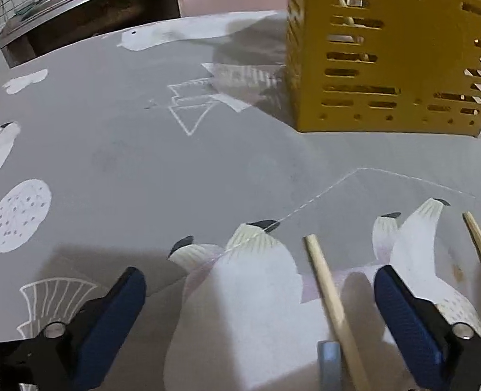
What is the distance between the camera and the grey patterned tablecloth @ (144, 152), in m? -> ~0.178 m.
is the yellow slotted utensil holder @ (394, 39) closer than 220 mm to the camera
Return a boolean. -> True
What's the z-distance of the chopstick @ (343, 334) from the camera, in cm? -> ~10.7 cm.
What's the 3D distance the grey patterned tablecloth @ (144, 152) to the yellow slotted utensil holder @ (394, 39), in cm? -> ~16.3 cm.
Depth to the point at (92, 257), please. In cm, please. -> ~13.8 cm.
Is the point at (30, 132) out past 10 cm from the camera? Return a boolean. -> True
